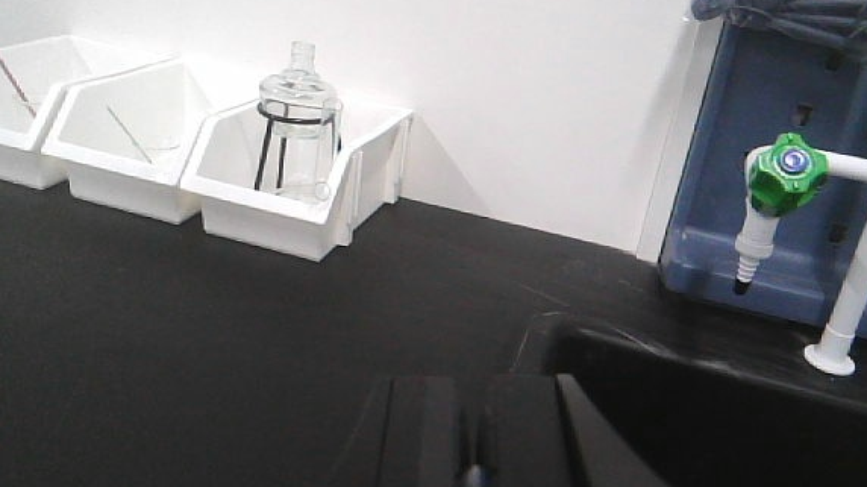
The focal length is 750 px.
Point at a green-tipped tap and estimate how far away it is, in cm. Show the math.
Pixel: (787, 173)
Endpoints: (754, 207), (813, 148)
Size in the image = sqrt((813 - 754)^2 + (207 - 148)^2) = 83 px
Real size ≈ 5.2 cm
Depth = focal length * real size / size in the image = 750 * 5.2 / 83 = 47.0 cm
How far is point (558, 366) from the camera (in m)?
0.659
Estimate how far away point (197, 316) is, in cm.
63.5
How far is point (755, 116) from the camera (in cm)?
75.1
